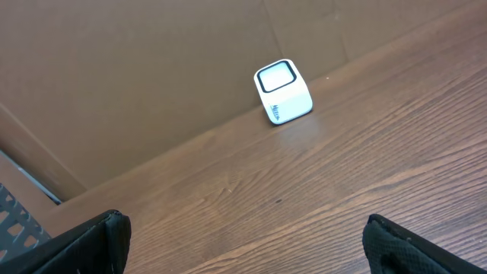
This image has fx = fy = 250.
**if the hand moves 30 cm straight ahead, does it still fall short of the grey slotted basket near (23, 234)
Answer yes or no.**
No.

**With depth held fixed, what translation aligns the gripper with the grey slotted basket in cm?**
24.2 cm to the left, then 14.1 cm down.

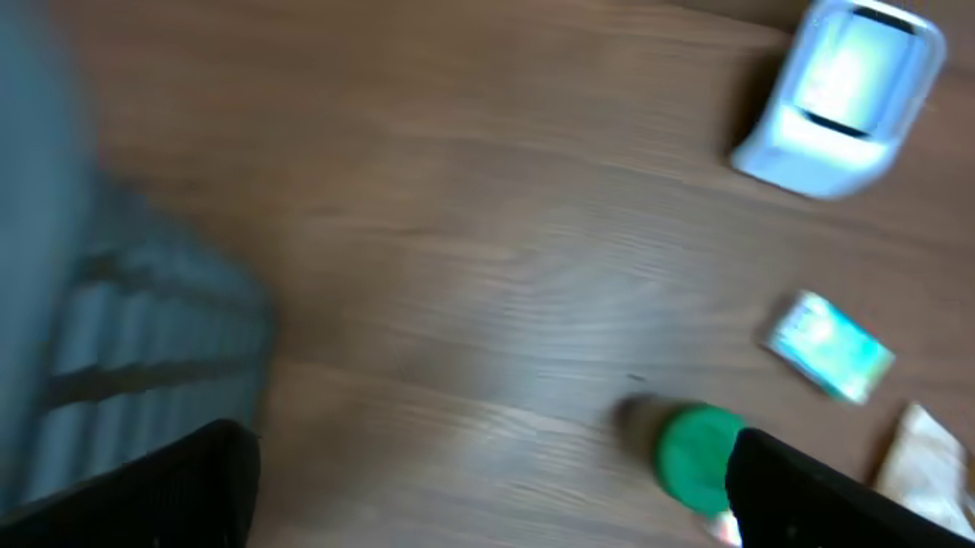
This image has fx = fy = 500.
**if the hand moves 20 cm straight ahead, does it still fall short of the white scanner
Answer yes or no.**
Yes.

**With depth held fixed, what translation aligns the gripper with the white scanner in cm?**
27.3 cm to the right, then 5.5 cm up.

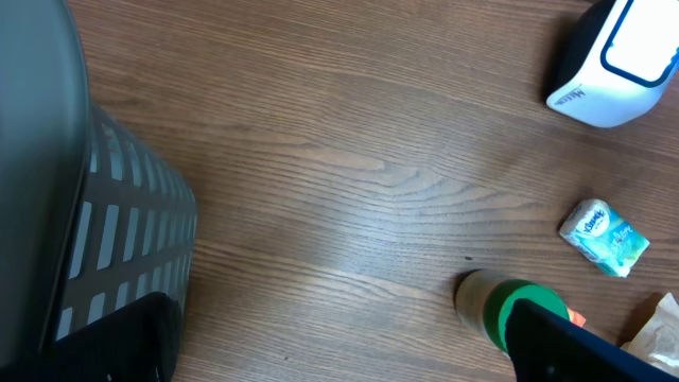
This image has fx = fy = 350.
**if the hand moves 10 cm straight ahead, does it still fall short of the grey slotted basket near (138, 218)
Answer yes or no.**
No.

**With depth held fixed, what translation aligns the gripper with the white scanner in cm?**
27.5 cm to the right, then 4.4 cm up.

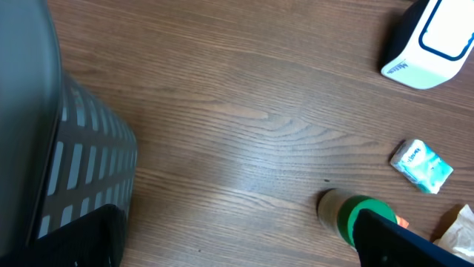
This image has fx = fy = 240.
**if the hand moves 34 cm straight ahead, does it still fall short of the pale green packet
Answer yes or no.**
No.

